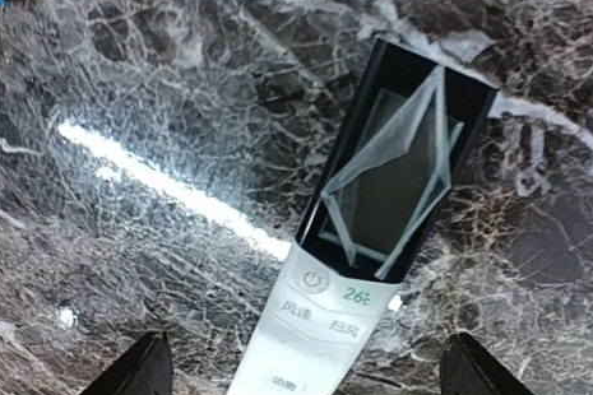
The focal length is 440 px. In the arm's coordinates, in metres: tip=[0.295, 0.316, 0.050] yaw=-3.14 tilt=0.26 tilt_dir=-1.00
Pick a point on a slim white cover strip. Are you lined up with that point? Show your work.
Slim white cover strip: pixel (320, 317)
Going straight down, the gripper lands at: (315, 328)
Error right in the image ≈ 0.001 m
Error up in the image ≈ 0.004 m
Image right, in the arm's axes = (cos(yaw), sin(yaw)) = (cos(-3.14), sin(-3.14)) = (-1.000, -0.002)
Image up, in the arm's axes = (-sin(yaw), cos(yaw)) = (0.002, -1.000)
Move = error right · image right + error up · image up = 0.001 · (-1.000, -0.002) + 0.004 · (0.002, -1.000) = (-0.001, -0.004) m
Goal = tip + move = (0.295, 0.316) + (-0.001, -0.004) = (0.294, 0.312) m
Length of the move = √((-0.001)² + (-0.004)²) = 0.004 m
Lined up (within 0.02 m)? 0.004 < 0.02, so yes
